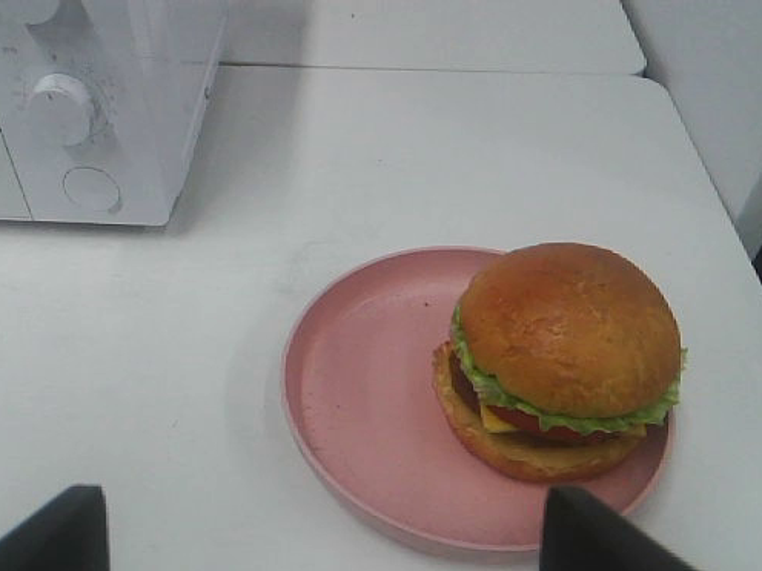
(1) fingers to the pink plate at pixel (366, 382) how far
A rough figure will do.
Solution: Around 0.33m to the pink plate at pixel (366, 382).
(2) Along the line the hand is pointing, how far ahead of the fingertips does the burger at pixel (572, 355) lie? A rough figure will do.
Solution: 0.22m in the pointing direction.
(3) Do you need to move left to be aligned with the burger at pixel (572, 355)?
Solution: no
